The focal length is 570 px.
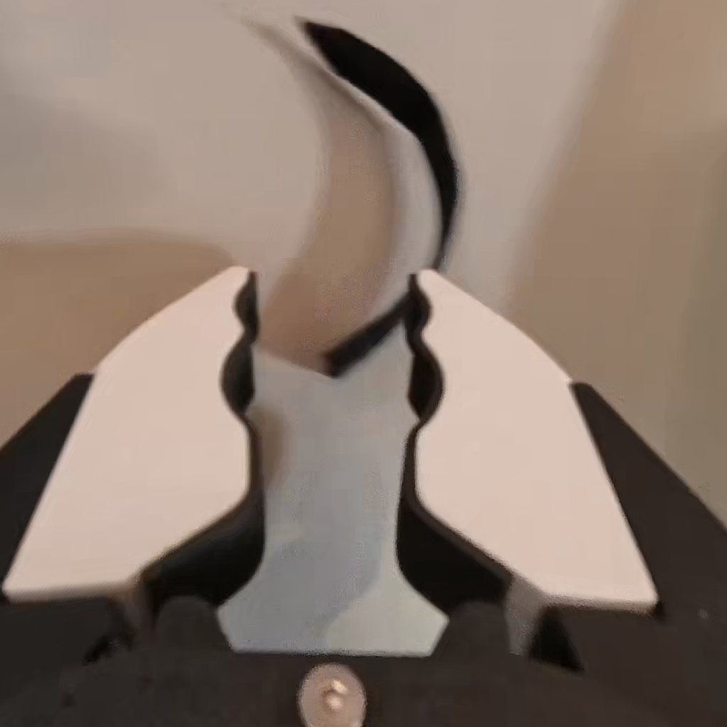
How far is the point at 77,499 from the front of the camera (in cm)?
7.3

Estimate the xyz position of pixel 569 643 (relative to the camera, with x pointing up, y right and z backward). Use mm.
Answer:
(-29, 21, -64)

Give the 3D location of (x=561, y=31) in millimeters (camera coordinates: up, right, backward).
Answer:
(145, 84, -237)

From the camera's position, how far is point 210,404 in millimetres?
88

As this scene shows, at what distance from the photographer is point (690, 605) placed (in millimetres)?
68

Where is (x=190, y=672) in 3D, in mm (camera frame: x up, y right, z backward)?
(-28, -16, -55)

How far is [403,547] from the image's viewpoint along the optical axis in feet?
0.27

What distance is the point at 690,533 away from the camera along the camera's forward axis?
0.247 ft

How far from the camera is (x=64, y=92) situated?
0.16 meters

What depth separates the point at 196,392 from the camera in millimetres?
90

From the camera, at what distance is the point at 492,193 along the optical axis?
8.21 inches

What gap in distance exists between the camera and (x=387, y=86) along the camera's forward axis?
19.0cm
